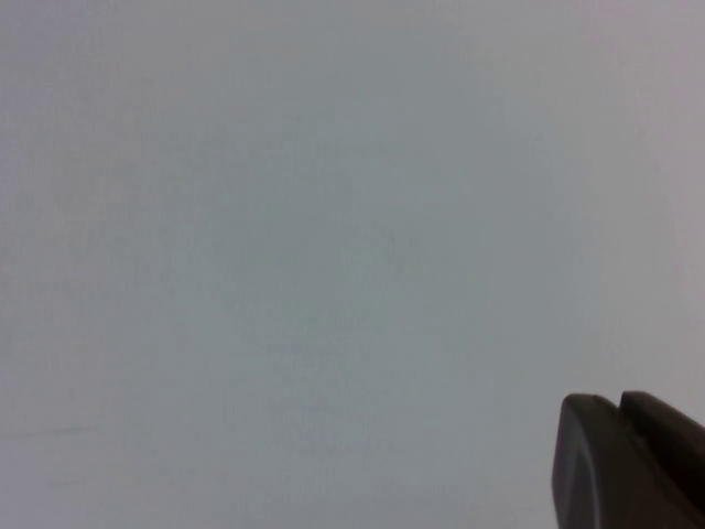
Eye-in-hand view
### distance from camera to the spot at (513, 420)?
(a) 0.43m
(b) 0.61m
(c) 0.21m
(d) 0.30m
(b) 0.61m

### Looking at this photo, what's the depth of the spot at (138, 97)?
(a) 1.19m
(b) 0.57m
(b) 0.57m

### is the spot at (104, 475) closer than 0.3m to the camera
(a) No
(b) Yes
(a) No

### Find the depth of the spot at (523, 301).
(a) 0.98m
(b) 0.61m
(b) 0.61m

